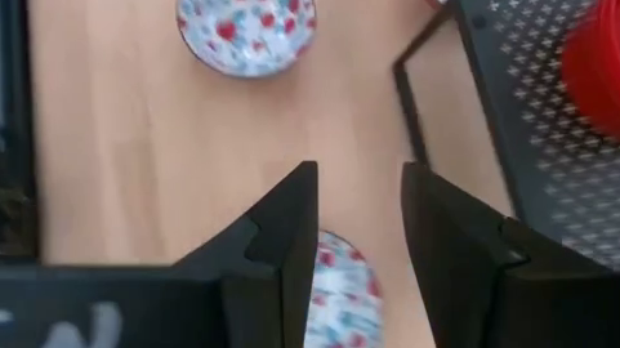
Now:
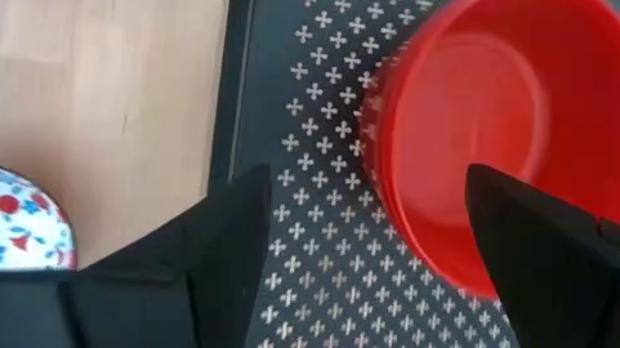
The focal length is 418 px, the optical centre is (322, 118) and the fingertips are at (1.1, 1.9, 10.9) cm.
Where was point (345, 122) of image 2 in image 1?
[555, 94]
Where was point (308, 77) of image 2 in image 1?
[520, 73]
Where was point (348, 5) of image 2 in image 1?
[523, 23]
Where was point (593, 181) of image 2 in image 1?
out of view
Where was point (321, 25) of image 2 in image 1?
[513, 40]
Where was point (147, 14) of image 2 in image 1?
[345, 105]
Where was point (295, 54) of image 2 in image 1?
[506, 61]
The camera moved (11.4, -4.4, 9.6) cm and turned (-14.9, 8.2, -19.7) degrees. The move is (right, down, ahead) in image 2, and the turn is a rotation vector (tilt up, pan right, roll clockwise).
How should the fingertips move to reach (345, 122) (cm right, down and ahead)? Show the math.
Same point in image 1: (555, 94)
Lens distortion: small
Corrected for the turn = (555, 94) rotated by (14.9, -8.2, 19.7) degrees = (500, 57)
Shift in x = 500 - 345 = 155 px
Pixels from centre = 500 - 322 = 178 px
Depth = (focal length × move right - pixels from centre × move ahead) / shift = (418 × 11.4 - 178 × 9.6) / 155 = (4765.2 - 1708.8) / 155 = 3056.4 / 155 = 19.7 cm
Right of the camera = (x - centre x) × depth / focal length = (345 - 322) × 19.7 / 418 = 1.1 cm
Down from the camera = (y - centre y) × depth / focal length = (122 - 118) × 19.7 / 418 = 0.2 cm
Offset = (right, down, depth) - fingertips = (1.1, 0.2, 19.7) - (1.1, 1.9, 10.9) = (0.0, -1.7, 8.8) cm
Would the fingertips close on that exact spot? no
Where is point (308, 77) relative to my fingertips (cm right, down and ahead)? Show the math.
Same point in image 1: (520, 73)
Lens distortion: small
Corrected for the turn = (520, 73) rotated by (14.9, -8.2, 19.7) degrees = (480, 26)
Shift in x = 480 - 308 = 172 px
Pixels from centre = 480 - 322 = 158 px
Depth = (focal length × move right - pixels from centre × move ahead) / shift = (418 × 11.4 - 158 × 9.6) / 172 = (4765.2 - 1516.8) / 172 = 3248.4 / 172 = 18.9 cm
Right of the camera = (x - centre x) × depth / focal length = (308 - 322) × 18.9 / 418 = -0.6 cm
Down from the camera = (y - centre y) × depth / focal length = (77 - 118) × 18.9 / 418 = -1.9 cm
Offset = (right, down, depth) - fingertips = (-0.6, -1.9, 18.9) - (1.1, 1.9, 10.9) = (-1.7, -3.8, 8.0) cm
Would the fingertips close on that exact spot? no
